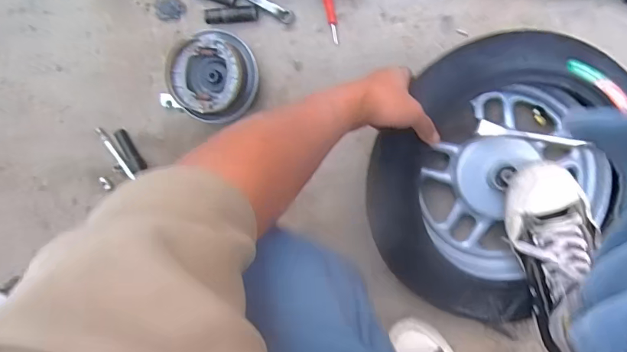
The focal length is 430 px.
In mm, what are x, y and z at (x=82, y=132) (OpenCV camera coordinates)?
(-338, -65, 662)

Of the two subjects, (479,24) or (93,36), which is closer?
(479,24)

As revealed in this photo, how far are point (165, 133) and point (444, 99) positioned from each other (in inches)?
15.62

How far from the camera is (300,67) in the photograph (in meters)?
0.614

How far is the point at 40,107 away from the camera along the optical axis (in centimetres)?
67.1

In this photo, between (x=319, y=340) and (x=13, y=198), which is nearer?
(x=319, y=340)

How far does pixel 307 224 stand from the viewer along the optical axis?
637 millimetres

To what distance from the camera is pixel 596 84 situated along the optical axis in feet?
1.522

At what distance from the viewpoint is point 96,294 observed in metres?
0.170

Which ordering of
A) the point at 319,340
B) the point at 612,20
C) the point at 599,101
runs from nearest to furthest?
the point at 319,340 < the point at 599,101 < the point at 612,20

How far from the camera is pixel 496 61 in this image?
0.468m

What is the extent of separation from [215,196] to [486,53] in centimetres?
36.7

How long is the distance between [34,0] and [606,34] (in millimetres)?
811

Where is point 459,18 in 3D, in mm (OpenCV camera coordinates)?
(202, -218, 577)

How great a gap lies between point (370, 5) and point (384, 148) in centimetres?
22.9

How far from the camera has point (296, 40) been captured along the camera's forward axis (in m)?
0.609

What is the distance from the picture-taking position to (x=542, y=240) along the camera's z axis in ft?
1.596

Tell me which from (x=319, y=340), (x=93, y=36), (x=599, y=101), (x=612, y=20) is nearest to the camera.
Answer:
(x=319, y=340)

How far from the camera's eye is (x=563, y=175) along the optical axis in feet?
1.617

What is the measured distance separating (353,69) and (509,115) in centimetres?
22.0

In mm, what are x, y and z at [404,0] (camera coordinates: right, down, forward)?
(126, -244, 585)

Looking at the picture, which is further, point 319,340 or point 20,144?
point 20,144
